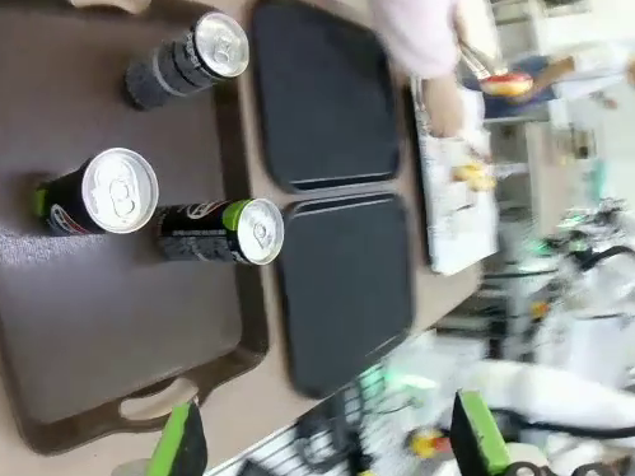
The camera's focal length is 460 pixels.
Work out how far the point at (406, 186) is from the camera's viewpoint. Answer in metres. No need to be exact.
0.79 m.
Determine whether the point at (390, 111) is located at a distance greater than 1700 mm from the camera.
No.
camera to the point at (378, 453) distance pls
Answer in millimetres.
996 mm.
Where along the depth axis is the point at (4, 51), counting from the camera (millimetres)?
292 mm.
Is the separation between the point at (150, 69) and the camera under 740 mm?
Yes.
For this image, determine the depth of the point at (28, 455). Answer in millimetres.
307 mm.
